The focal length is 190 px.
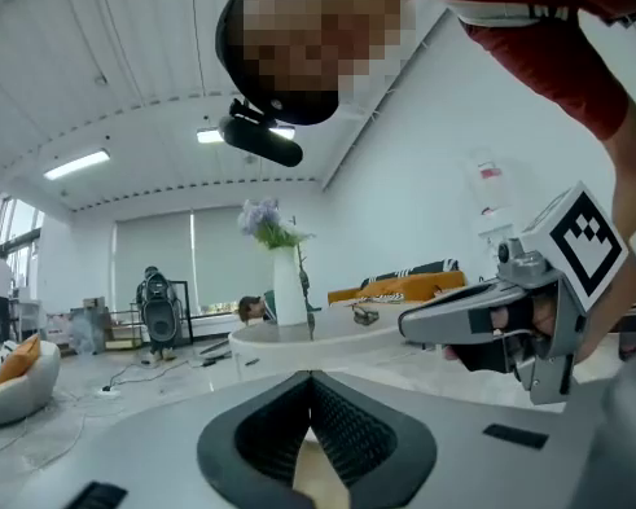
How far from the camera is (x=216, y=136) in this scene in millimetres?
1916

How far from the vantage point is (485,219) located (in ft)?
3.421

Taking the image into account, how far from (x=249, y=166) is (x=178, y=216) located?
165.3 cm

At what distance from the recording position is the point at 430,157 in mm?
1685

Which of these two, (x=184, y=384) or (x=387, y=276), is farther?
(x=387, y=276)

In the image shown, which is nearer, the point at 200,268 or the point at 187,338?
the point at 187,338

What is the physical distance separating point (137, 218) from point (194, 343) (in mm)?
2606

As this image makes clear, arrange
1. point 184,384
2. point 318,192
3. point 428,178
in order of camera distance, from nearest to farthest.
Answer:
point 184,384, point 428,178, point 318,192

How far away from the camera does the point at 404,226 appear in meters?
2.130

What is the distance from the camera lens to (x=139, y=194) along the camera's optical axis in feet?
9.162

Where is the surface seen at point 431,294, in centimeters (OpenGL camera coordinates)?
(85.7, -28.7, -134.0)

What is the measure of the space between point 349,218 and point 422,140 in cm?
172.0

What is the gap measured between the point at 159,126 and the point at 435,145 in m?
3.051

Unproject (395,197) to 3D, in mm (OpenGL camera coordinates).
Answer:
(913, 680, -2217)

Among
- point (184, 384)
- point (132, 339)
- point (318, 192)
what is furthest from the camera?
point (318, 192)

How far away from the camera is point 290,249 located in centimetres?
56.2

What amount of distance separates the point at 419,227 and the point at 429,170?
57.9 centimetres

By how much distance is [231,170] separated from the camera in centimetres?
305.5

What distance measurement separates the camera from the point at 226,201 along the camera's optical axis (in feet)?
11.135

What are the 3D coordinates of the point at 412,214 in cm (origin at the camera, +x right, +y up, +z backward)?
(101.8, 44.5, -201.2)

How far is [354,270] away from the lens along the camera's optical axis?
128.71 inches

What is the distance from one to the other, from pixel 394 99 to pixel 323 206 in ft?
7.732

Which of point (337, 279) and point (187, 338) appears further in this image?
point (337, 279)
